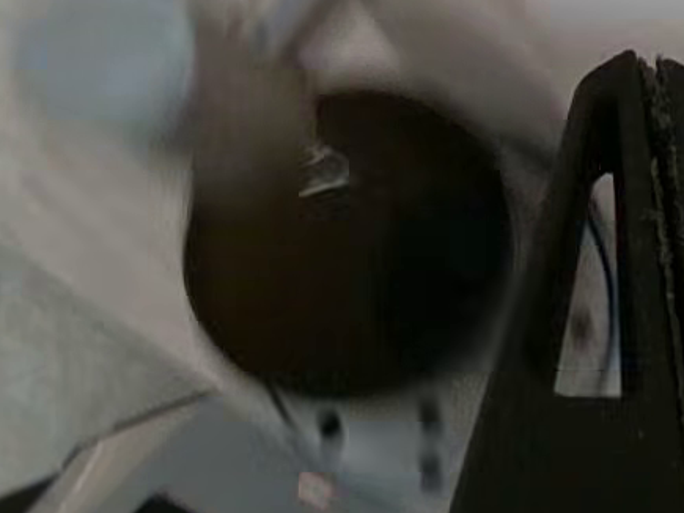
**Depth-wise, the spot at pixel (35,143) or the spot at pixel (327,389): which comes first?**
the spot at pixel (327,389)

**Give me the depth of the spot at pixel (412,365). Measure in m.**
~0.225 metres

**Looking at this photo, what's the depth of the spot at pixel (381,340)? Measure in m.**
~0.226 metres

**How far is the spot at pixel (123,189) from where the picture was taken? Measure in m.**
~0.430 metres

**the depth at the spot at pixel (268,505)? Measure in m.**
~0.925 metres

